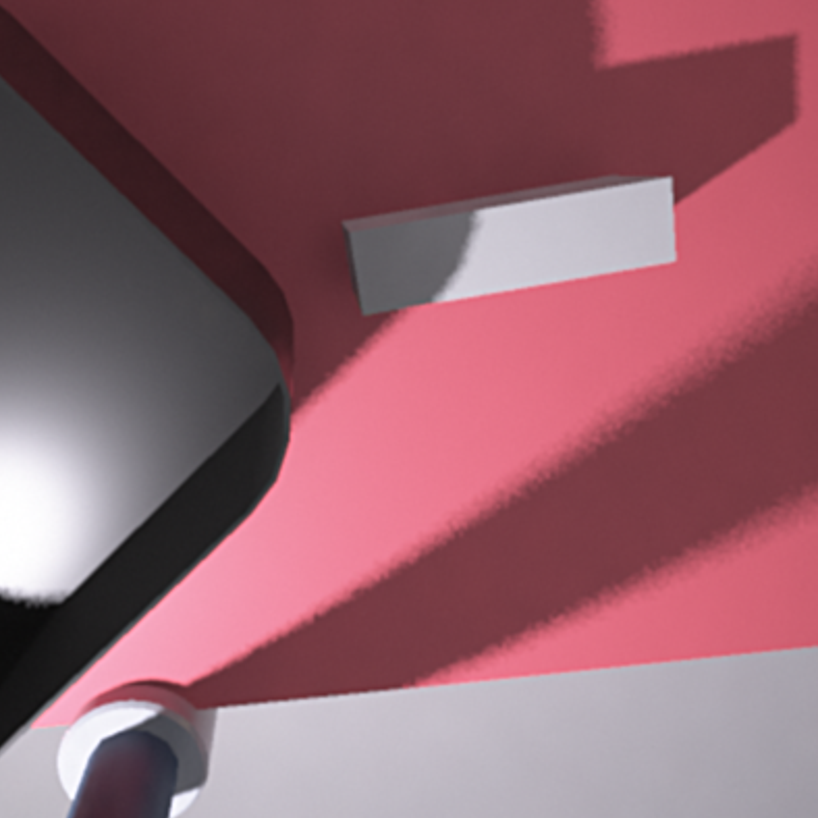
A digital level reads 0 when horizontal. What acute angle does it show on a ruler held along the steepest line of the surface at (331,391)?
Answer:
0 degrees
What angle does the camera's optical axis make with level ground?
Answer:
73 degrees
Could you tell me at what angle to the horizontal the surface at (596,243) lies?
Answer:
0 degrees
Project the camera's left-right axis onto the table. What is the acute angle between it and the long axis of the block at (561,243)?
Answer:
8 degrees
